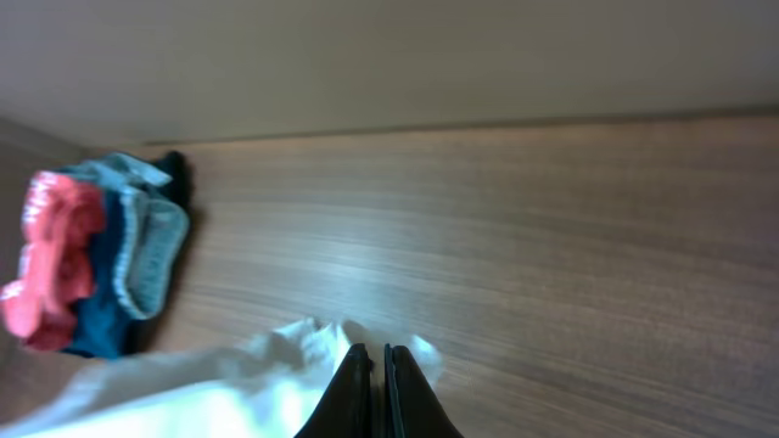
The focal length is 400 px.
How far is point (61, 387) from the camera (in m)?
0.667
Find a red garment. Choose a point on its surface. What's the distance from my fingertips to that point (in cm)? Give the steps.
Where the fingertips would meet: pixel (384, 362), depth: about 9.5 cm
Red garment: pixel (63, 217), depth: about 51.3 cm
Ahead = object depth - fingertip depth = 51.3 - 9.5 = 41.8 cm
Right of the fingertips: about -42.3 cm
Down from the fingertips: about -3.6 cm
Total distance = sqrt(ahead^2 + right^2 + down^2) = sqrt(41.8^2 + (-42.3)^2 + (-3.6)^2) = 59.6 cm
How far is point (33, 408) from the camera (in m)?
0.692
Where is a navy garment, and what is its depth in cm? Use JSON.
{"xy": [101, 332], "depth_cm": 53.8}
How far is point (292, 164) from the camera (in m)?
0.538
